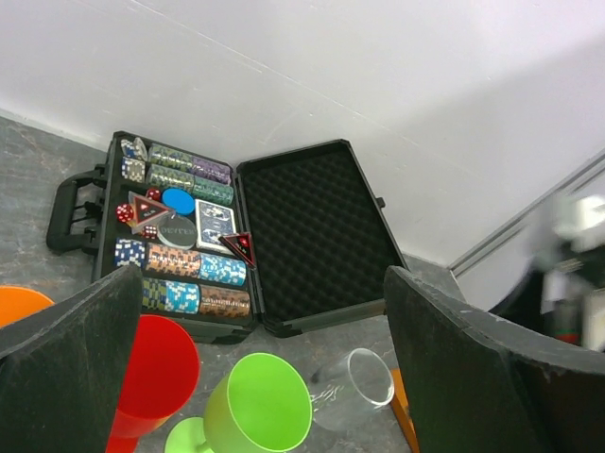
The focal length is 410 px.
Out of the spot at pixel column 4, row 77 and the spot at pixel column 398, row 98, the one further from the camera is the spot at pixel column 398, row 98.
The estimated depth of the spot at pixel column 438, row 307 from the camera is 108mm.
Relative to the camera, the spot at pixel column 281, row 426 sits at a depth of 370mm.
The photo places the spot at pixel column 510, row 423 at a depth of 76mm.
From the spot at pixel column 510, row 423 to the spot at pixel column 88, row 74 it is 685mm.
In this image, the depth of the spot at pixel column 118, row 259 is roughly 469mm.
As the crow flies, the spot at pixel column 438, row 307 to the spot at pixel column 281, row 426 is 313mm.
